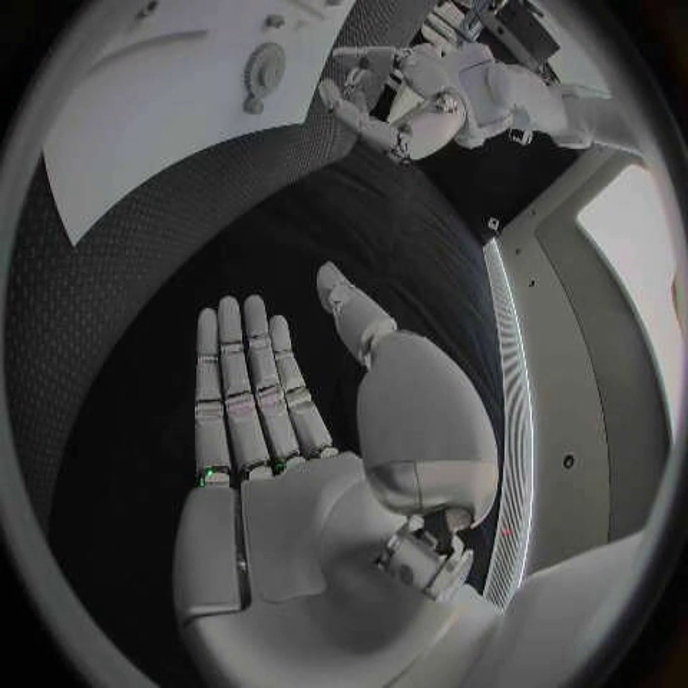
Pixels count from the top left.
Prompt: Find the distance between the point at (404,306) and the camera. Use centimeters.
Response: 100.4 cm.

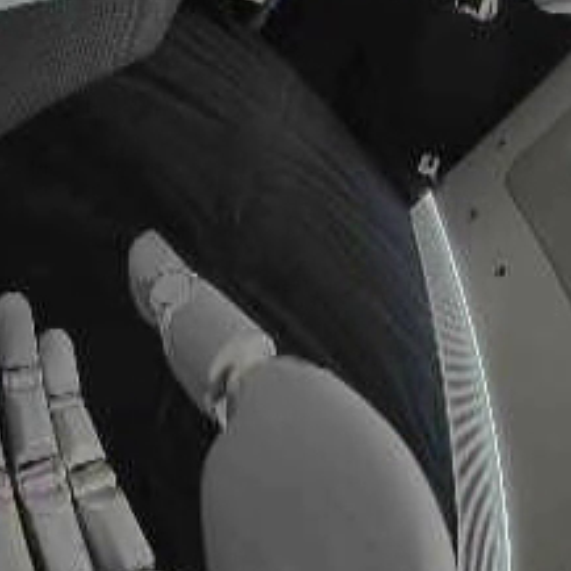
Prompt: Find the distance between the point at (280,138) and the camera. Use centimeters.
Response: 173.2 cm.

